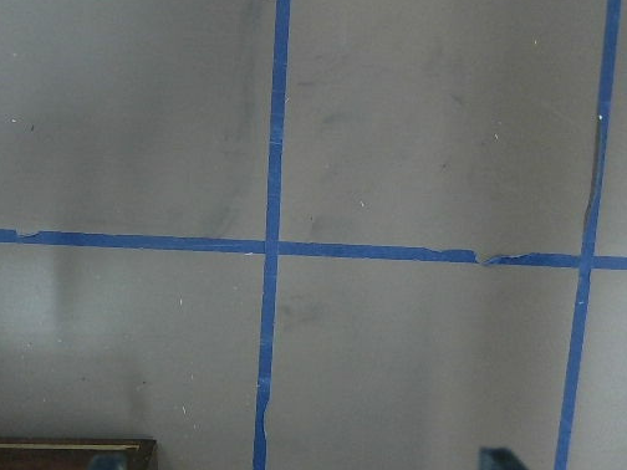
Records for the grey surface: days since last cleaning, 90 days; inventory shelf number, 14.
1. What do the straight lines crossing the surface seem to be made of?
Adhesive tape
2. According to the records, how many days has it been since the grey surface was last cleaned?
It has been 90 days since the grey surface was last cleaned.
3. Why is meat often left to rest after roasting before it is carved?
Resting helps the meat keep more of its juices when it is cut.
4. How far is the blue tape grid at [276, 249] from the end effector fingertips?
Looks like 10.9 inches.
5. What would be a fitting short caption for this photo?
Blue lines crossing a scuffed grey surface
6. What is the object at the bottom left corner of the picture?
A dark brown, box-like object
